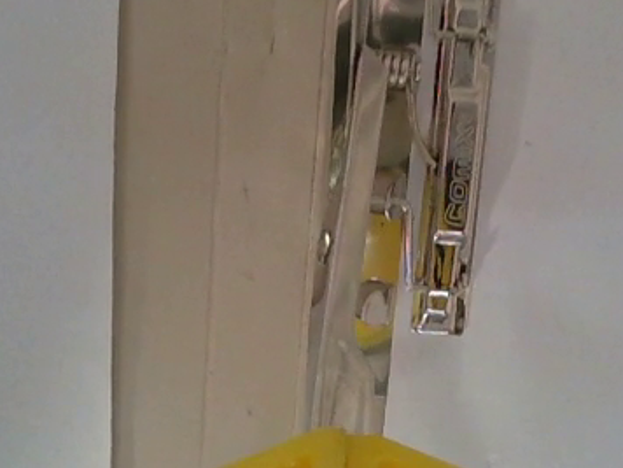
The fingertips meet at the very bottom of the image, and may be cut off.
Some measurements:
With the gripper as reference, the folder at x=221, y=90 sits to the left.
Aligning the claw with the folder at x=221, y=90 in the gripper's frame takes 2 cm left and 4 cm up.
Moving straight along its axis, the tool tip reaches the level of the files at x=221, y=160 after 6 cm.
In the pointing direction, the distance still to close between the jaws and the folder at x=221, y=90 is 6 cm.
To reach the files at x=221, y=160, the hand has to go left.
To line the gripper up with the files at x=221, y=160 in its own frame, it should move 3 cm left and 2 cm up.
